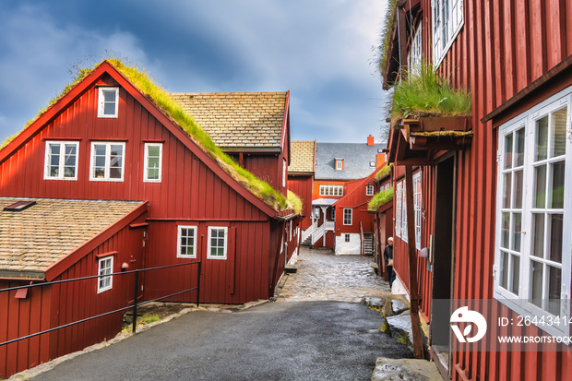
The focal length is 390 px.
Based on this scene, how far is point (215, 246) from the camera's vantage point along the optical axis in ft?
37.8

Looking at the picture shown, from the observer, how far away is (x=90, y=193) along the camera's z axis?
11750 mm

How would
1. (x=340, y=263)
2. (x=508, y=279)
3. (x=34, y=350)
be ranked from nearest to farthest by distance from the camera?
1. (x=508, y=279)
2. (x=34, y=350)
3. (x=340, y=263)

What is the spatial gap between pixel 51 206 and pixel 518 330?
1185 cm

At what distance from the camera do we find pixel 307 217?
3328 cm

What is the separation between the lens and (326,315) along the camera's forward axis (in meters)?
8.53

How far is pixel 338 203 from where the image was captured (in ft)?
99.8

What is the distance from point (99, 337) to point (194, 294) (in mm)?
2844

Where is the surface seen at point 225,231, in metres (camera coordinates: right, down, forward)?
(-1.79, 1.20, 11.44)

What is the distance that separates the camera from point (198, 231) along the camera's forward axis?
11.5 m

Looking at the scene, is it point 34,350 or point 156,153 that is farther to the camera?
point 156,153

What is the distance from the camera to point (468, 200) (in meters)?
3.94

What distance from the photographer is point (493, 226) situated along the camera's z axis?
3.23 metres

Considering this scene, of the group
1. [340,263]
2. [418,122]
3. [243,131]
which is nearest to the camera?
[418,122]

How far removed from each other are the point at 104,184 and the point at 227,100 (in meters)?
6.61

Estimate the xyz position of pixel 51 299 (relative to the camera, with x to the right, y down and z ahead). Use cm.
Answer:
(-466, 216, 766)

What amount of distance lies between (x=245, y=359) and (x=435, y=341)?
2.64 meters

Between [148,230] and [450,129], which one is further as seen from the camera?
[148,230]

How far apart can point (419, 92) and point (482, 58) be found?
72 cm

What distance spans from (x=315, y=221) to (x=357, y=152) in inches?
482

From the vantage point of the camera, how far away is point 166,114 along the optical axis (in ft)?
37.9

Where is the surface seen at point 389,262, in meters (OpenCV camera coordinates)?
(3.12, 2.16, 11.60)

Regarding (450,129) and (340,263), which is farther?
(340,263)
